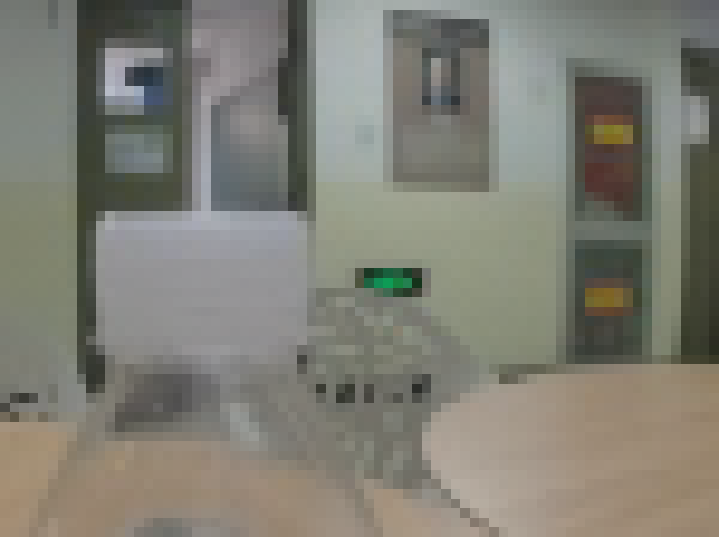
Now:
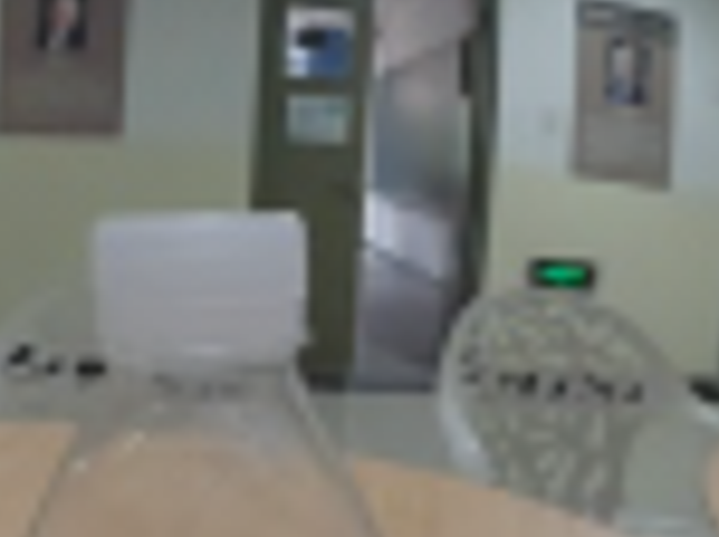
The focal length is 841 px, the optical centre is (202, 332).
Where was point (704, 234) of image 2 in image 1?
[531, 230]
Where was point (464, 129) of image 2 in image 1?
[283, 150]
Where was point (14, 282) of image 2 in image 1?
out of view
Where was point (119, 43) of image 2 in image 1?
out of view
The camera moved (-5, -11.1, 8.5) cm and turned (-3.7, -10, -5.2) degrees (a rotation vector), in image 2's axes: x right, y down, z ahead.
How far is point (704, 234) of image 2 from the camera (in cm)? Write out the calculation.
Match in image 1: (531, 230)
Lens distortion: too large to triangulate
Estimated depth ≈ 355.6 cm
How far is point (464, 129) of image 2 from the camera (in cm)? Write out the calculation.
Match in image 1: (283, 150)
Lens distortion: too large to triangulate
Estimated depth ≈ 354.9 cm
